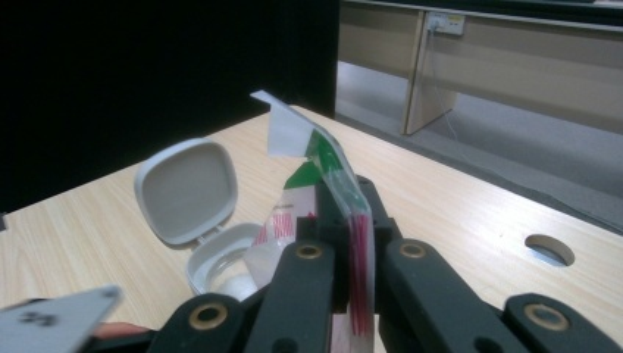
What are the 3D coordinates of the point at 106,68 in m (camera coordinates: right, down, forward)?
(-0.511, -0.270, 0.792)

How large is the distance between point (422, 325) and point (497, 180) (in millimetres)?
1678

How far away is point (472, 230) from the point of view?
0.395 meters

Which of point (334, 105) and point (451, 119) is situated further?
point (451, 119)

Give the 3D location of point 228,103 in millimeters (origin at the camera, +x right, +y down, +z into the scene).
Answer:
(-278, -246, 1079)

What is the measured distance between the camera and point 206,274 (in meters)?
0.246

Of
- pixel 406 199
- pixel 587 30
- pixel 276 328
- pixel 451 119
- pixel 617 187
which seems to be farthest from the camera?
pixel 451 119

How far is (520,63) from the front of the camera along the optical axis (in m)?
1.312

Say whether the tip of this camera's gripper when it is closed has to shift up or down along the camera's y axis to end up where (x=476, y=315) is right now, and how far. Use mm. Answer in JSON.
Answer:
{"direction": "down", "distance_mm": 17}

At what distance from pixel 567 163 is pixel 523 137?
28.2 centimetres

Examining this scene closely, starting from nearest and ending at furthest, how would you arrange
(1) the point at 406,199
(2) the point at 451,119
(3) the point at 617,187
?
(1) the point at 406,199
(3) the point at 617,187
(2) the point at 451,119

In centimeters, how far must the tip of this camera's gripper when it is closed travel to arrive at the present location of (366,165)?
41.3

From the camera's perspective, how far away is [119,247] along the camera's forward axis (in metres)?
0.389

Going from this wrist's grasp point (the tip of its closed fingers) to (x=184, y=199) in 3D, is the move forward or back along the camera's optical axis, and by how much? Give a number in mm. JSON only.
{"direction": "forward", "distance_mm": 128}

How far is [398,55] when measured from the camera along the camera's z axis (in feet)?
5.436

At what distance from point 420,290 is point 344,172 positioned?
0.041 m

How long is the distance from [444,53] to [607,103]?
2.151 ft

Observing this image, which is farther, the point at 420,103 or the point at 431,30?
the point at 420,103

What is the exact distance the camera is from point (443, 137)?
5.978 ft

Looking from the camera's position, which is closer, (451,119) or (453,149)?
(453,149)

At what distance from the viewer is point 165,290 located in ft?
1.112

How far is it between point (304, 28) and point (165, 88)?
568 mm

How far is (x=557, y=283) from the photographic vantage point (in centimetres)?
33.1

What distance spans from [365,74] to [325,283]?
2811mm

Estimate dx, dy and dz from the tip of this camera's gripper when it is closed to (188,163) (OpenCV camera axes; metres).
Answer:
(-0.097, -0.016, 0.118)

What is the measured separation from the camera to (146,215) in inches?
8.72

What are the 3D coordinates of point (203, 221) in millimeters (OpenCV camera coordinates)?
(-87, 37, 260)
